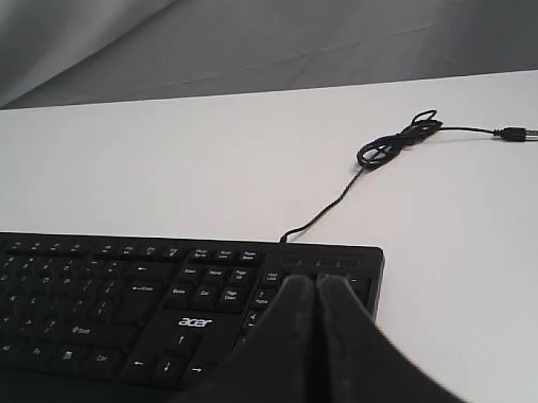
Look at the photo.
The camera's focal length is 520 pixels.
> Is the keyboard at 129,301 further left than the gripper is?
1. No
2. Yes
2
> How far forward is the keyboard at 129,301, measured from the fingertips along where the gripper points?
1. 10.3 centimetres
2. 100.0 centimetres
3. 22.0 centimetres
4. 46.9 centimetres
3
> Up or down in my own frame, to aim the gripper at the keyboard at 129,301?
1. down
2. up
1
